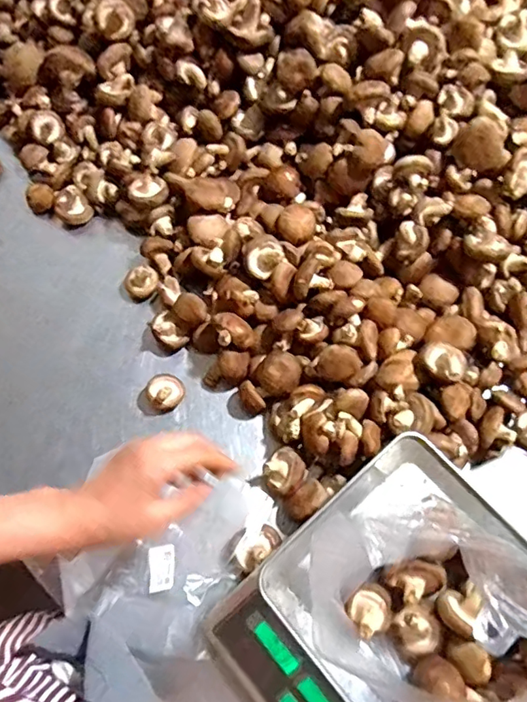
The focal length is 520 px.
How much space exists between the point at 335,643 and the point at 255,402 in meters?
0.280

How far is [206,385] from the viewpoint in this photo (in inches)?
27.00

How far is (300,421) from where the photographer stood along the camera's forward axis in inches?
24.95

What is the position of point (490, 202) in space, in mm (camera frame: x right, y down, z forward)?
(301, -198, 693)

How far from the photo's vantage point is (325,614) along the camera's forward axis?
486 mm

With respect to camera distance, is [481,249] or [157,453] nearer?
[157,453]

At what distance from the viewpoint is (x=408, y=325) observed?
66.4cm

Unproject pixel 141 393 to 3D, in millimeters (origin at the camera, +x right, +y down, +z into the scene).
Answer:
(-162, 56, 693)

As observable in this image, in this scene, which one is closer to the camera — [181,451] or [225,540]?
[181,451]

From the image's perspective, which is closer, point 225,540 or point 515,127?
point 225,540

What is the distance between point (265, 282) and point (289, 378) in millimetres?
133

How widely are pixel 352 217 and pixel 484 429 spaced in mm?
329

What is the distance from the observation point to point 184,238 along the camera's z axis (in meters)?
0.739

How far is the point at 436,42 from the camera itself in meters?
0.676

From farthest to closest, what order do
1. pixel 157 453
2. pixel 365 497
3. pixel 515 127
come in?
pixel 515 127 > pixel 365 497 > pixel 157 453

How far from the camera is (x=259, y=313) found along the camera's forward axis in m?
0.689

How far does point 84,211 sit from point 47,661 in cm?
57.0

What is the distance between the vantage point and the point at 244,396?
2.150 ft

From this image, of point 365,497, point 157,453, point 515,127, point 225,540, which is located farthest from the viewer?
point 515,127

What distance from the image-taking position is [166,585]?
1.951 ft

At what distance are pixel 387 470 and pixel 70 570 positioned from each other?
0.374 meters

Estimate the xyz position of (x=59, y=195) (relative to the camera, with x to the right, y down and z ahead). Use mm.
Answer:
(-299, -228, 763)

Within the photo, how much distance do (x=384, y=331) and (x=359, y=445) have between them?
0.147m
